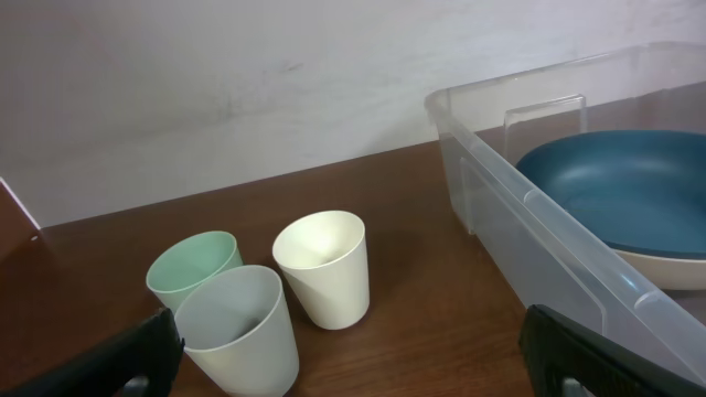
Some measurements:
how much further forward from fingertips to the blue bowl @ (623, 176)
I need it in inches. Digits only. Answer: 11.0
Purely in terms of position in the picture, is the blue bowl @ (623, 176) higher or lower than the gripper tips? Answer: higher
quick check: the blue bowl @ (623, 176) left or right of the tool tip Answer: right
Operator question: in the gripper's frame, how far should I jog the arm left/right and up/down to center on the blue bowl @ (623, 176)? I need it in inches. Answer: 11.3 right, 2.9 down
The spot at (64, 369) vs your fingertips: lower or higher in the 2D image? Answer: lower
